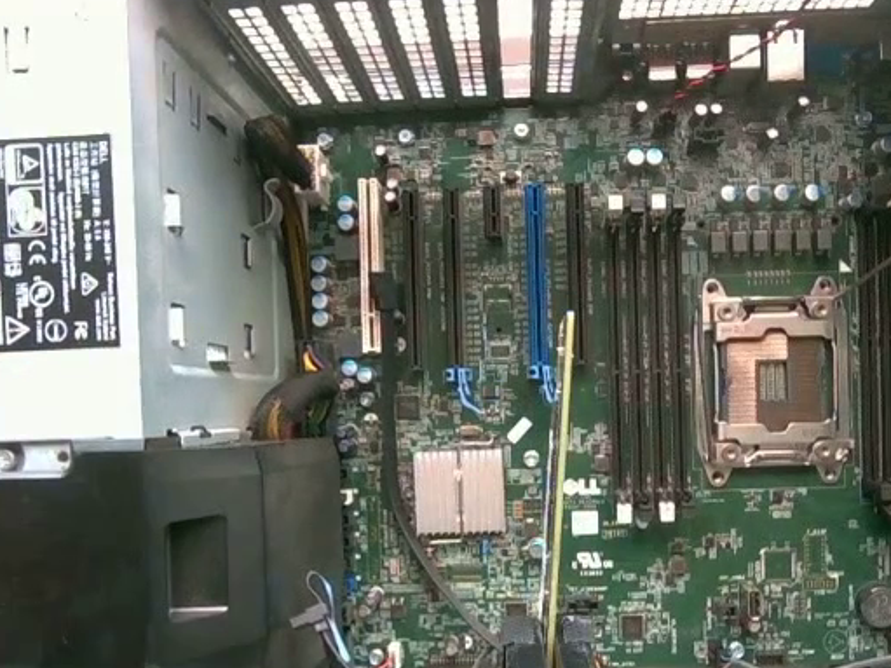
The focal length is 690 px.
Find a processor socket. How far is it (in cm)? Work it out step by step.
Location: (773, 381)
Opposite edges: (772, 297), (778, 464)
Span in pixels = √((778 − 772)² + (464 − 297)²) = 167 px
Real span ≈ 8.3 cm
Depth = focal length × real span / span in pixels = 690 × 8.3 / 167 = 34.3 cm
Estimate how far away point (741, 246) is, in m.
0.337
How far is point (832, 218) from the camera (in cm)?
34.2
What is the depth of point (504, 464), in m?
0.349
